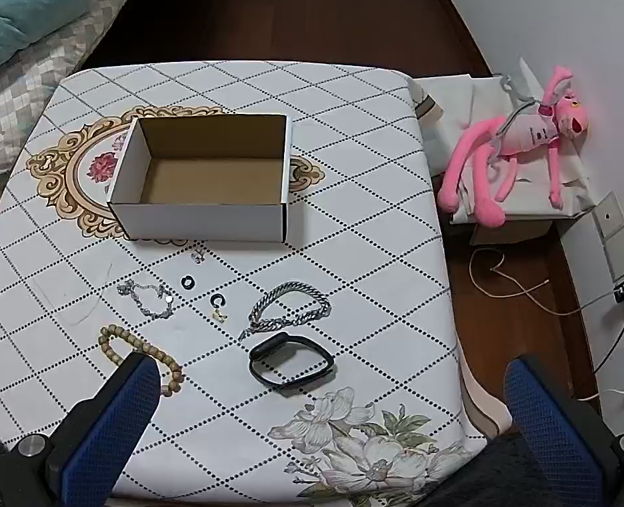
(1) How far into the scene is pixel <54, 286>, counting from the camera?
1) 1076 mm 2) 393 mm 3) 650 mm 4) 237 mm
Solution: 2)
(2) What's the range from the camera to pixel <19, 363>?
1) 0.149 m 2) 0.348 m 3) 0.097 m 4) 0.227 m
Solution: 2)
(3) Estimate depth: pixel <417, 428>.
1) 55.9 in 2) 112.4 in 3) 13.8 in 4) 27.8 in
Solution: 3)
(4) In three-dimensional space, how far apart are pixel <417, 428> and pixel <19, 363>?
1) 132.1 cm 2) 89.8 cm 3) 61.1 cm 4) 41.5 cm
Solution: 4)
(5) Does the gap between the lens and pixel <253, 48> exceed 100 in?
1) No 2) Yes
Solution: 1)
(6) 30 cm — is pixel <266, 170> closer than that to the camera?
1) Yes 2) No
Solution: 2)
